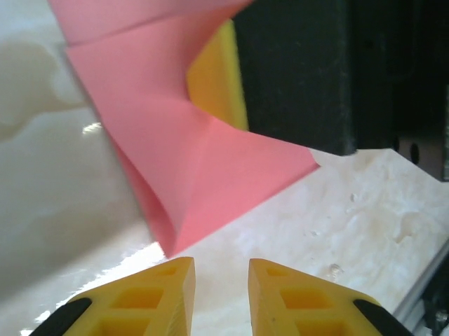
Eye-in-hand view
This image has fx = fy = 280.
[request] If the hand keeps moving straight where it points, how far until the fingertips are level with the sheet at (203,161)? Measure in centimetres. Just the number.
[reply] 5.2
